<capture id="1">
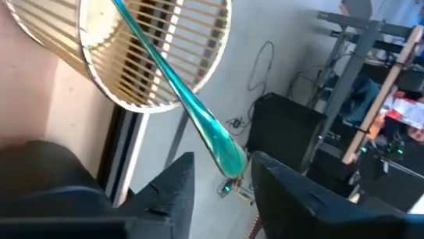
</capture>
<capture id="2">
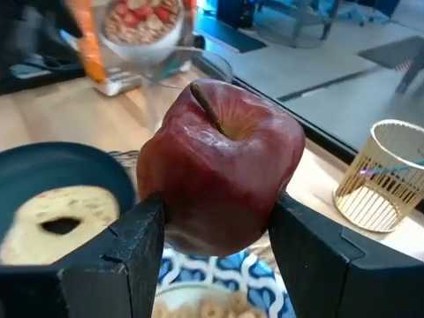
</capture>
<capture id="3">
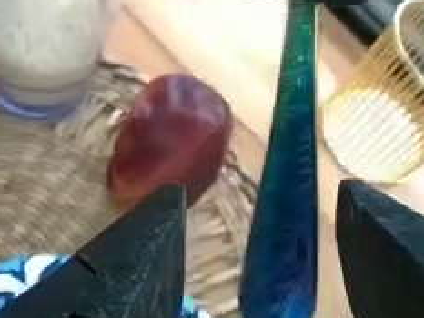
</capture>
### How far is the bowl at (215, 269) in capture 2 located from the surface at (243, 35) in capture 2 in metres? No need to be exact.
approx. 2.9 m

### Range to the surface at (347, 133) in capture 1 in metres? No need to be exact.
approx. 2.2 m

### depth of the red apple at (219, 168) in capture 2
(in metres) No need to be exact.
approx. 0.1 m

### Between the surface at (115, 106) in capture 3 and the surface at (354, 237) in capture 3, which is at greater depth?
the surface at (115, 106) in capture 3

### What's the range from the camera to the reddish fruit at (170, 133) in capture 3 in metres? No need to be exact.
approx. 0.3 m

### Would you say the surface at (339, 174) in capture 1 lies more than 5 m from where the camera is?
no

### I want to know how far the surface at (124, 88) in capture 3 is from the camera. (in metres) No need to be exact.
approx. 0.4 m

